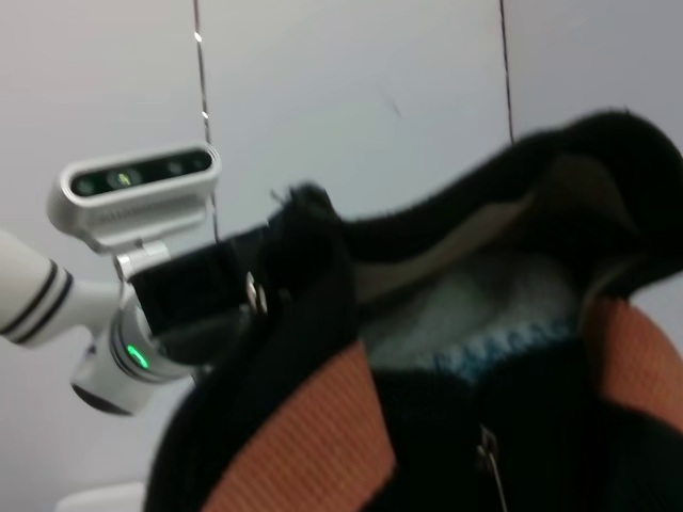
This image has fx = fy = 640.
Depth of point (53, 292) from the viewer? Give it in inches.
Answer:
16
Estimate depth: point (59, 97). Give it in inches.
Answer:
28
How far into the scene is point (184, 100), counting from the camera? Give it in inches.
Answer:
29
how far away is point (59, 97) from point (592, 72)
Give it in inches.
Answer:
23
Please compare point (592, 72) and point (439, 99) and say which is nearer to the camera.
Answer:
point (592, 72)
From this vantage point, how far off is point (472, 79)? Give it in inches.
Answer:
33
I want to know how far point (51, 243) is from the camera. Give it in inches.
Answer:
28
